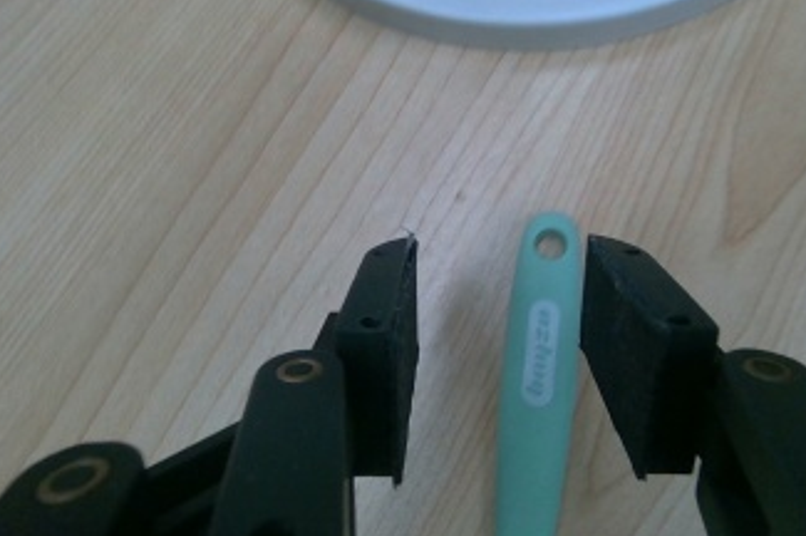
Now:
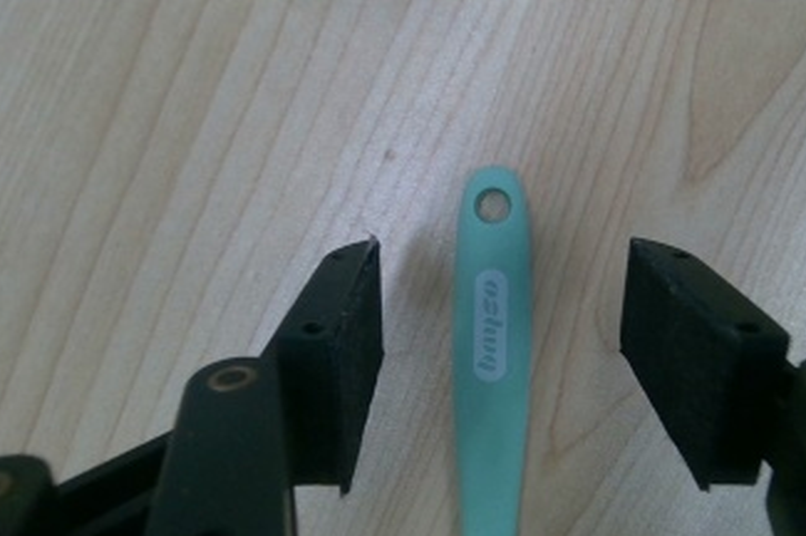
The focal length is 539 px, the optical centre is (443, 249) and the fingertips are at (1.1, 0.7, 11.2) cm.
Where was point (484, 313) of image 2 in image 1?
[536, 341]
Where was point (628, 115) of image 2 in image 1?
[674, 180]
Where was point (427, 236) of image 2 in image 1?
[488, 271]
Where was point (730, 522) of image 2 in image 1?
out of view
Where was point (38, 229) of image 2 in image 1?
[142, 233]
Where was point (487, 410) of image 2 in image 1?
[530, 434]
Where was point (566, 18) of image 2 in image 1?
[622, 97]
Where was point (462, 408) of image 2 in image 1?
[507, 429]
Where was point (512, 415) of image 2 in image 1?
[554, 443]
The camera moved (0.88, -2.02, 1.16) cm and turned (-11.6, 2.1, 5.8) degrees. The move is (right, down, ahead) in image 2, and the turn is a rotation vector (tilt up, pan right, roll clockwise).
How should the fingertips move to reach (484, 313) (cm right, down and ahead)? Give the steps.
Match in image 1: (536, 341)
Lens distortion: small
Corrected for the turn = (536, 341) rotated by (11.6, -2.1, -5.8) degrees = (518, 222)
Disparity in y = 222 - 313 = -91 px
Pixels from centre = 222 - 249 = -27 px
Depth = (focal length × move down - pixels from centre × move ahead) / disparity = (539 × (-2.02) - (-27) × 1.16) / (-91) = (-1088.78 - (-31.32)) / (-91) = -1057.46 / (-91) = 11.6 cm
Right of the camera = (x - centre x) × depth / focal length = (484 - 443) × 11.6 / 539 = 0.9 cm
Down from the camera = (y - centre y) × depth / focal length = (313 - 249) × 11.6 / 539 = 1.4 cm
Offset = (right, down, depth) - fingertips = (0.9, 1.4, 11.6) - (1.1, 0.7, 11.2) = (-0.2, 0.7, 0.4) cm
Would closing now pinch that exact spot? yes
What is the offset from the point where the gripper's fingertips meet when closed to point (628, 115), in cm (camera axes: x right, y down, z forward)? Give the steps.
Match in image 1: (674, 180)
Lens distortion: small
Corrected for the turn = (674, 180) rotated by (11.6, -2.1, -5.8) degrees = (648, 43)
Disparity in y = 43 - 115 = -72 px
Pixels from centre = 43 - 249 = -206 px
Depth = (focal length × move down - pixels from centre × move ahead) / disparity = (539 × (-2.02) - (-206) × 1.16) / (-72) = (-1088.78 - (-238.96)) / (-72) = -849.82 / (-72) = 11.8 cm
Right of the camera = (x - centre x) × depth / focal length = (628 - 443) × 11.8 / 539 = 4.1 cm
Down from the camera = (y - centre y) × depth / focal length = (115 - 249) × 11.8 / 539 = -2.9 cm
Offset = (right, down, depth) - fingertips = (4.1, -2.9, 11.8) - (1.1, 0.7, 11.2) = (3.0, -3.6, 0.6) cm
Would closing now pinch that exact spot? no
